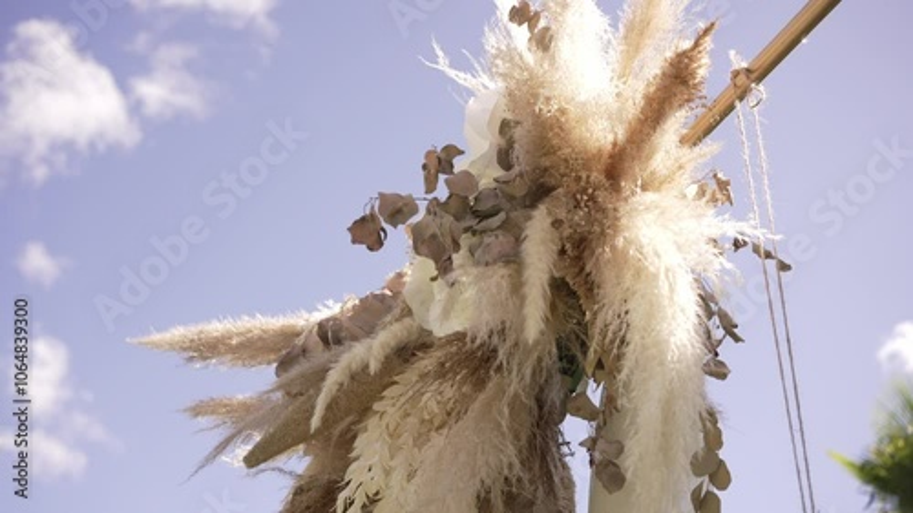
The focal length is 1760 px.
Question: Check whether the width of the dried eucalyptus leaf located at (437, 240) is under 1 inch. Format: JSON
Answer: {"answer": false}

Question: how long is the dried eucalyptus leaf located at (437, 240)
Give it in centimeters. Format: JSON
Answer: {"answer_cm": 8.5}

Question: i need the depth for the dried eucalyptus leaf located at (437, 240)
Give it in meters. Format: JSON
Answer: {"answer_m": 2.101}

